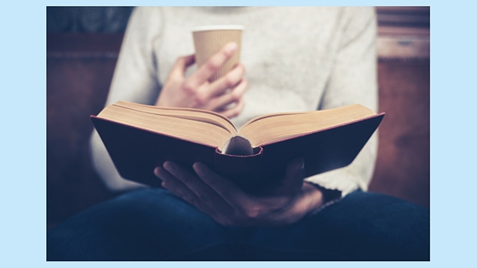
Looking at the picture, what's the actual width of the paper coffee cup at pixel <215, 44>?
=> 0.082 m
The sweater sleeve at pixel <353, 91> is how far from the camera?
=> 0.713 m
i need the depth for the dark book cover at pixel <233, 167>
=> 0.417 m
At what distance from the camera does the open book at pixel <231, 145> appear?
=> 0.431 m
